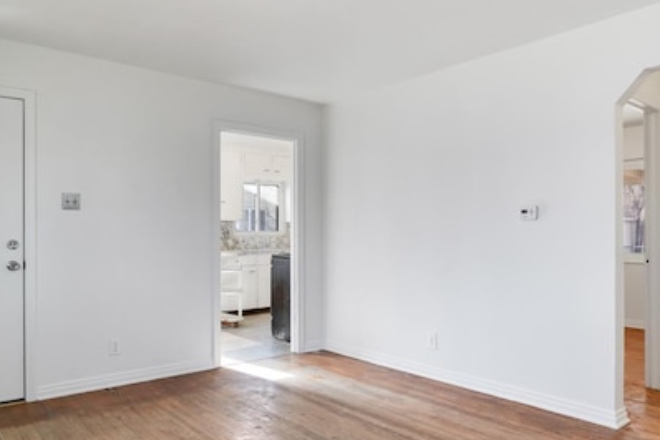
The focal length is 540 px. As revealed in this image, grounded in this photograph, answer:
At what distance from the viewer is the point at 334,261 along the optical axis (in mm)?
5419

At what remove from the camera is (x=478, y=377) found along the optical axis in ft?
13.0

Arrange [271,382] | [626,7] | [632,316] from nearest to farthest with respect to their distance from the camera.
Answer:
[626,7], [271,382], [632,316]

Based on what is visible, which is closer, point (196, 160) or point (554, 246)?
point (554, 246)

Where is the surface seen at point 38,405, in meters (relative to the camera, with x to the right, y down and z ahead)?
(-1.96, 1.27, 3.93)

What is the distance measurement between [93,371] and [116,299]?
542mm

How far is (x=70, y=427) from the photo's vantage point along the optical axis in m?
3.49

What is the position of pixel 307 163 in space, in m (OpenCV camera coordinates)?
(-0.20, -0.56, 5.46)

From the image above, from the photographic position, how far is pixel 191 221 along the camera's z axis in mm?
4747

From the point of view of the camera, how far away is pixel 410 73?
4.41 m

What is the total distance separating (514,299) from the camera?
3682 millimetres

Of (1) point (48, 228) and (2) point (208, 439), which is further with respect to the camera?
(1) point (48, 228)

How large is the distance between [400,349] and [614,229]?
219 cm

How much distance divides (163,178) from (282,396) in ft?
6.56

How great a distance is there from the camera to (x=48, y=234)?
4.11m

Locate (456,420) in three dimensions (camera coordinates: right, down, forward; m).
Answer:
(0.81, 1.27, 3.34)

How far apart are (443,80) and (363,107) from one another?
3.29ft

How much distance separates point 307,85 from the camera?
4824mm

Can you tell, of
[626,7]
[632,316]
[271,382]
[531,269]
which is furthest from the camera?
[632,316]

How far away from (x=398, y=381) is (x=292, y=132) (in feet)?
8.43

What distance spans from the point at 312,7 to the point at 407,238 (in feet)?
7.00

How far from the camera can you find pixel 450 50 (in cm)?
382

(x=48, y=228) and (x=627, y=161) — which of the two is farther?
(x=627, y=161)
